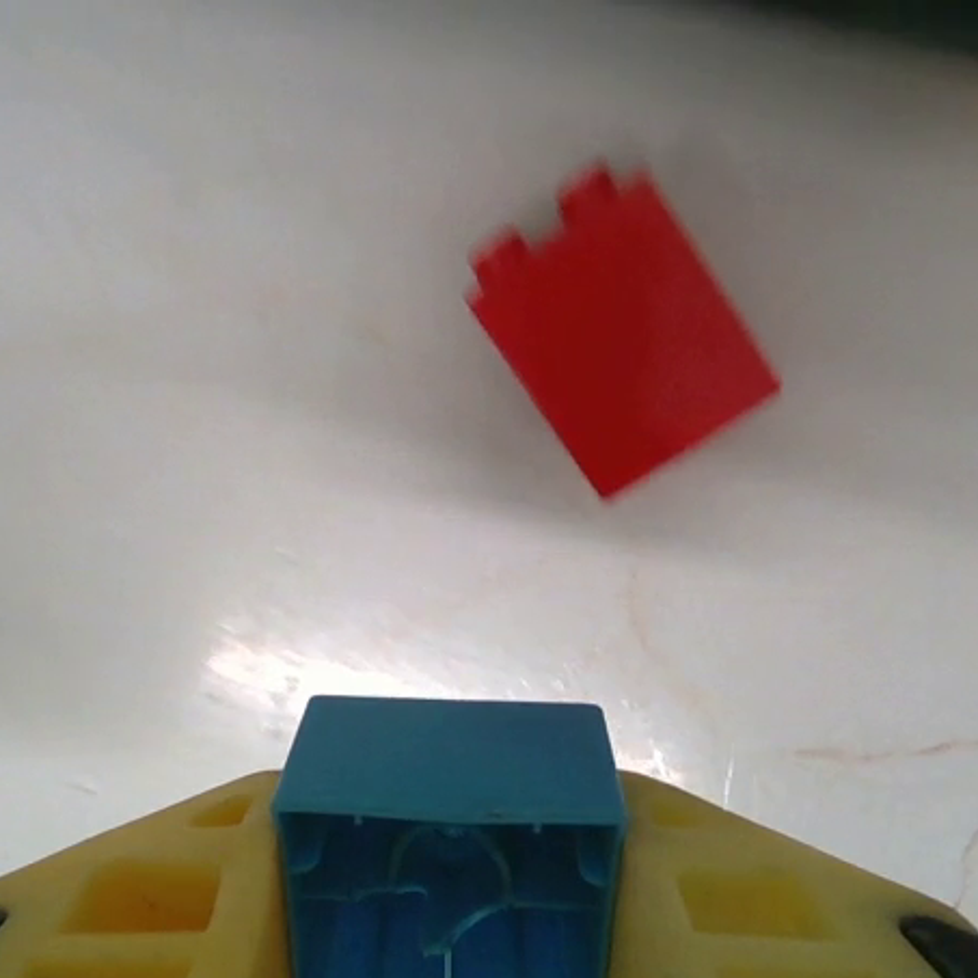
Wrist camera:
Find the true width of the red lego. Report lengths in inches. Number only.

1.2

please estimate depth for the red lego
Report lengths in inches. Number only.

4.9

